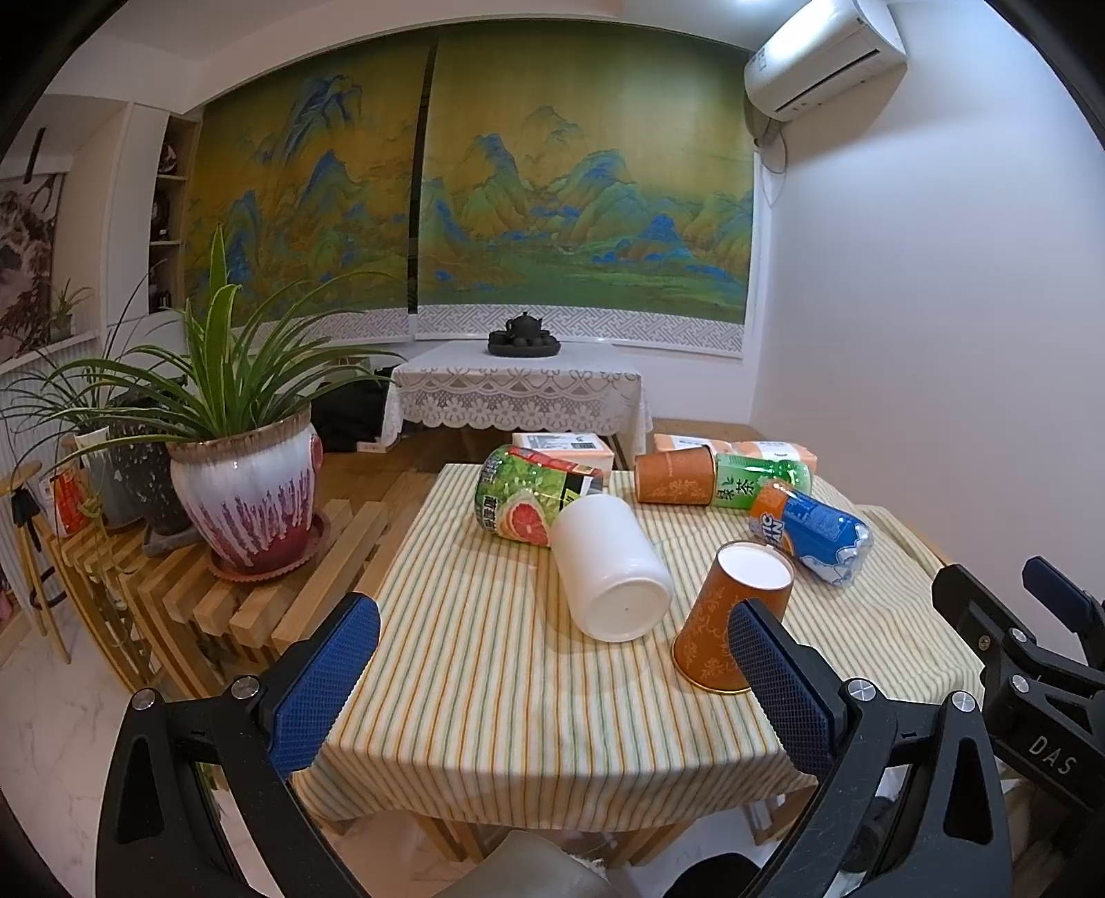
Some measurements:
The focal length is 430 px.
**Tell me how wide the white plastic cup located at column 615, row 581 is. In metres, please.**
Approximately 0.068 metres.

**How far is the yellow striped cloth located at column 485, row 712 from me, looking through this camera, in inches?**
Roughly 8.9 inches.

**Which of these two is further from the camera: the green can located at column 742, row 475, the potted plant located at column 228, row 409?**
That's the green can.

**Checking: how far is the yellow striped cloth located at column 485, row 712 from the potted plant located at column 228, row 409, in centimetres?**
I'd say 32.6 centimetres.

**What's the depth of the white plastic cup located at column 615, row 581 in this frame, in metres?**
That's 0.257 metres.

